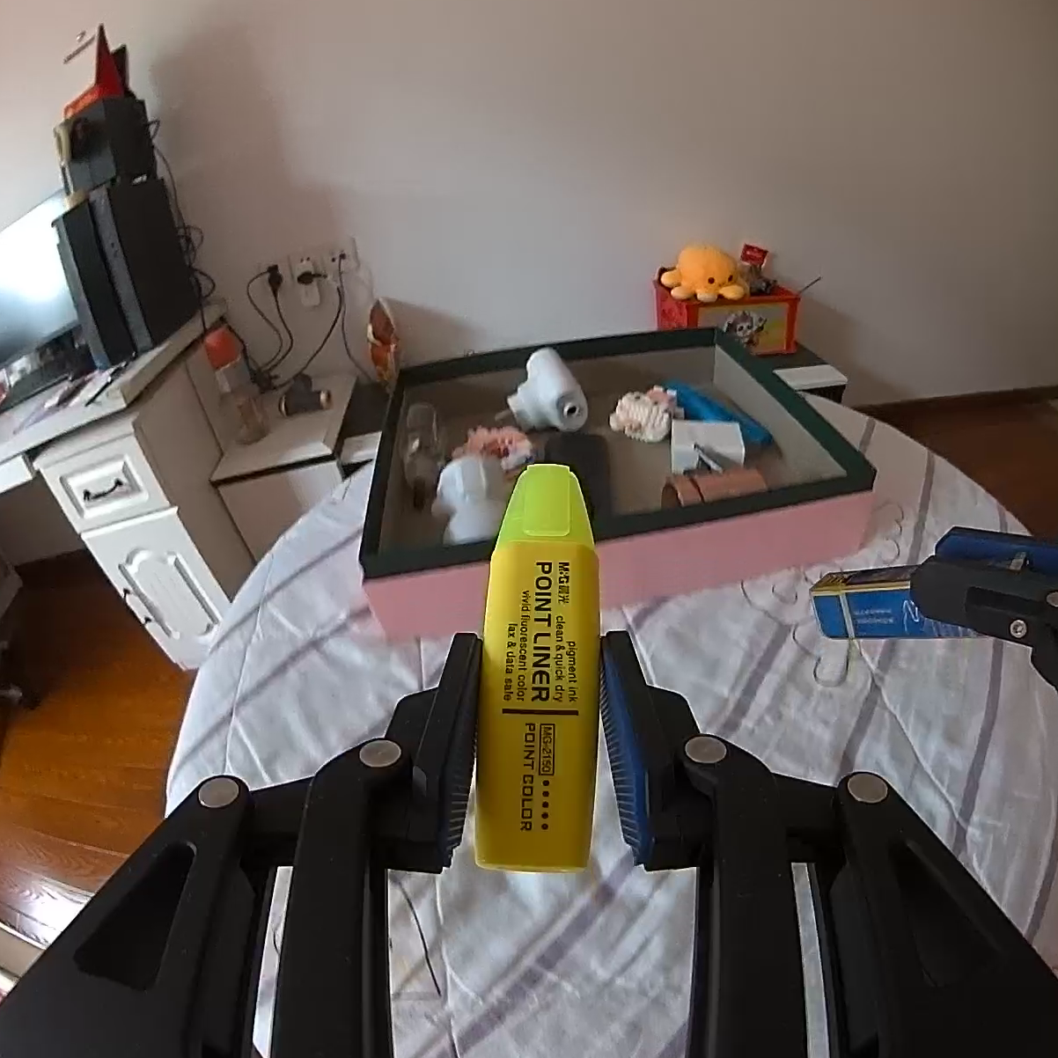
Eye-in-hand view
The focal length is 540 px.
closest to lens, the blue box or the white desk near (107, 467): blue box
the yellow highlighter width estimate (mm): 25
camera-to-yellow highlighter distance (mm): 107
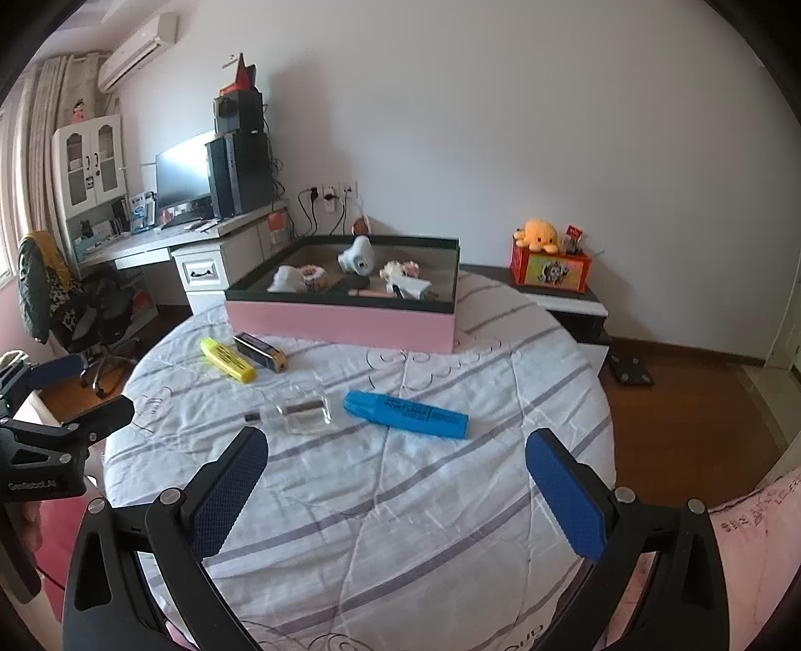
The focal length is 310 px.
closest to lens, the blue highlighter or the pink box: blue highlighter
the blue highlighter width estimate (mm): 24
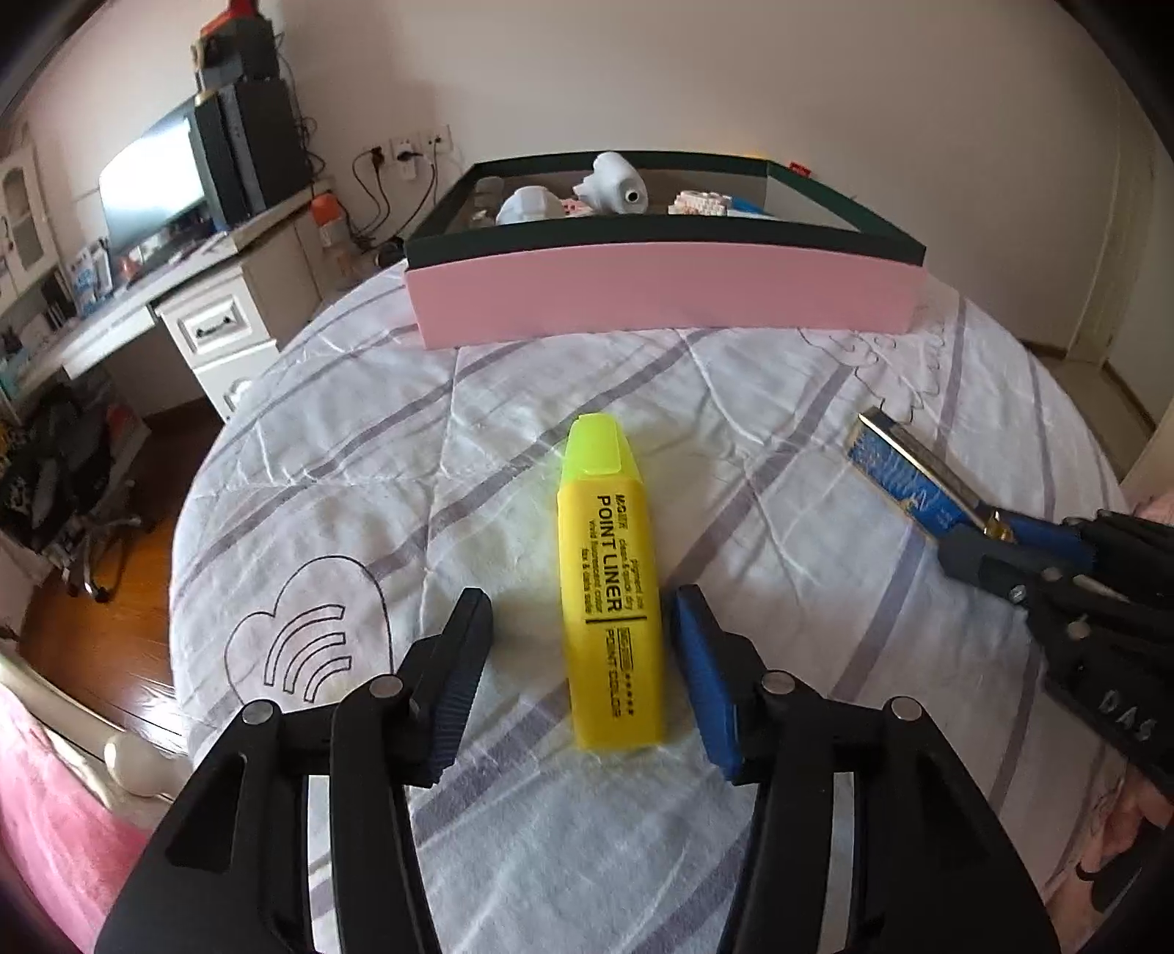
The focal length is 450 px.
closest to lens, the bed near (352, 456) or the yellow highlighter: yellow highlighter
